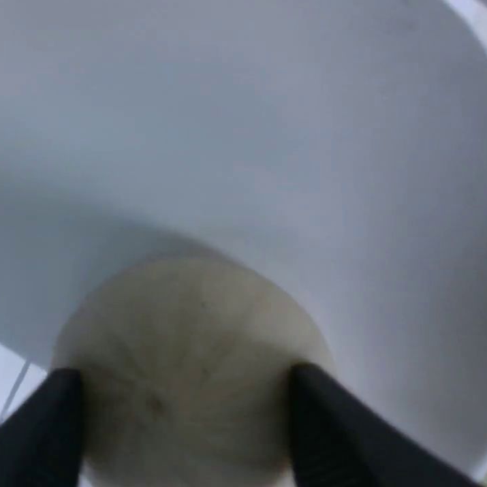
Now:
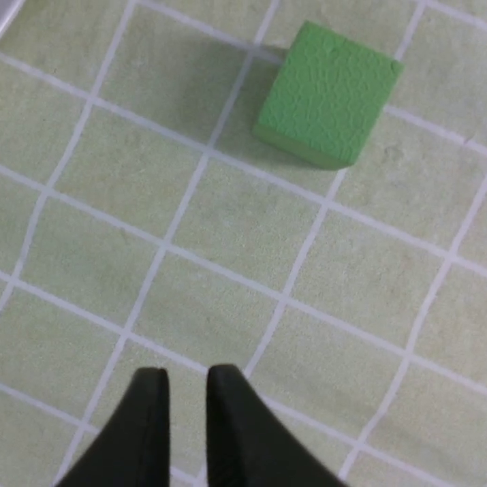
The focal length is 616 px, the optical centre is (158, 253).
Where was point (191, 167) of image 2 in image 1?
out of view
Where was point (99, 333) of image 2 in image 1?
out of view
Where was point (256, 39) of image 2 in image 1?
out of view
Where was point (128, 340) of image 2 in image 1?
out of view
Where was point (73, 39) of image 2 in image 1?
out of view
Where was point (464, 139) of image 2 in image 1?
out of view
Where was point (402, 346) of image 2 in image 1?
out of view
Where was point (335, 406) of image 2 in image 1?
out of view
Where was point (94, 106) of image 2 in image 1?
out of view
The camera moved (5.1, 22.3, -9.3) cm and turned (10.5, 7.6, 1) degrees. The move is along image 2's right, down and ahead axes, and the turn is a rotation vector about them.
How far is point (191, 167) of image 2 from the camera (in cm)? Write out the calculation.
Same point in image 1: out of view, so can't triangulate
Depth ≈ 23.8 cm
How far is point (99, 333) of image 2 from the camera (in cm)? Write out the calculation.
Same point in image 1: out of view, so can't triangulate
Depth ≈ 24.4 cm
